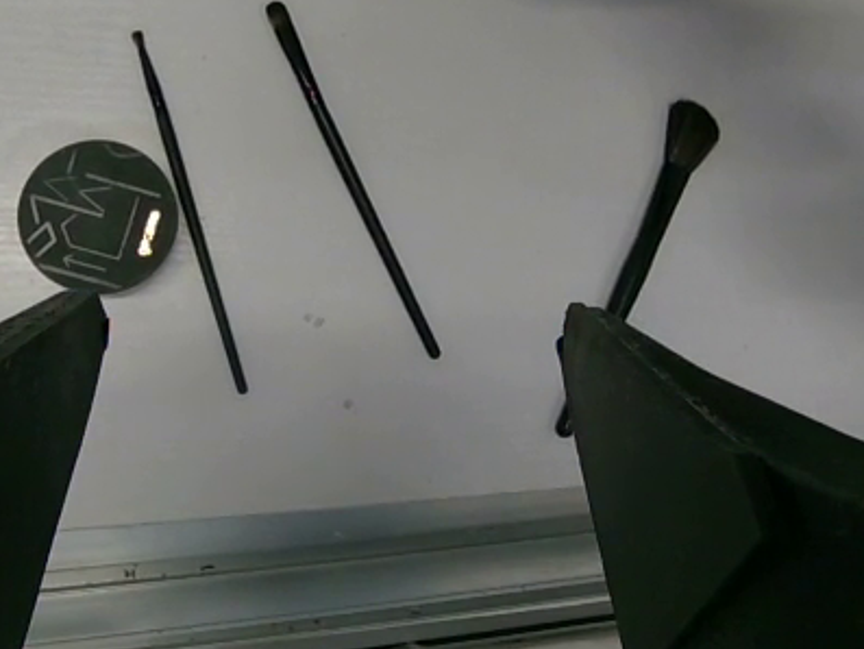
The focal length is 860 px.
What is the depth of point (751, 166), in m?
0.43
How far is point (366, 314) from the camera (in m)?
0.39
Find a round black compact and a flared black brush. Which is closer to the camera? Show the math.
Round black compact: pixel (99, 214), depth ≈ 33.8 cm
Flared black brush: pixel (656, 236), depth ≈ 41.4 cm
Depths: 33.8 < 41.4
Closer to the camera: round black compact
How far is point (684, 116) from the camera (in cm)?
42.2
